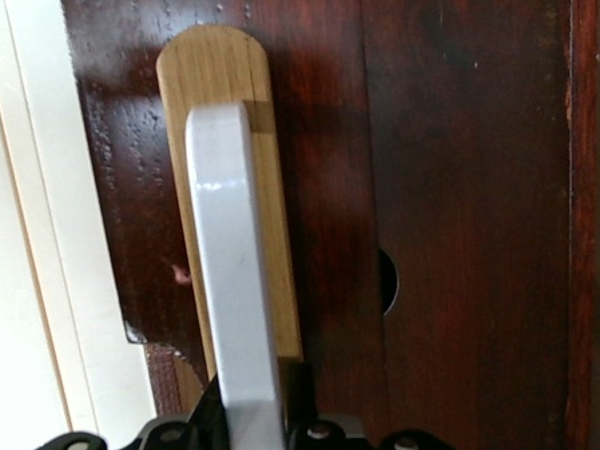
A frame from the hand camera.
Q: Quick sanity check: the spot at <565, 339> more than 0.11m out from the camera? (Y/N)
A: Y
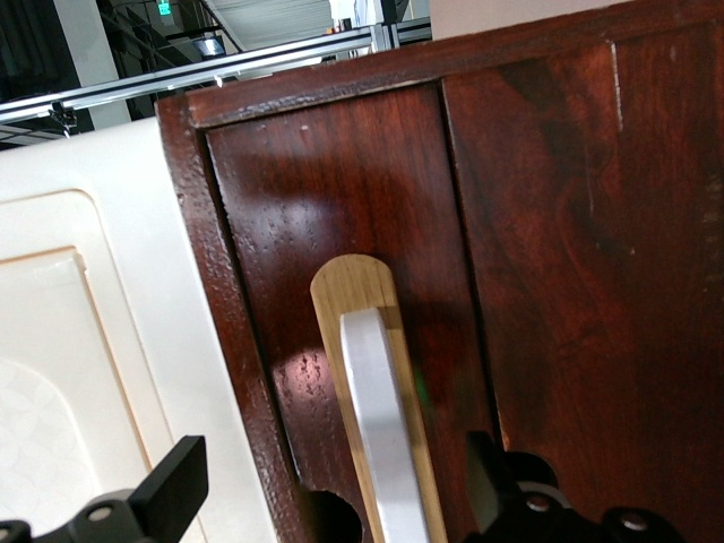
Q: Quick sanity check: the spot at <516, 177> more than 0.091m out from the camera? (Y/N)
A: Y
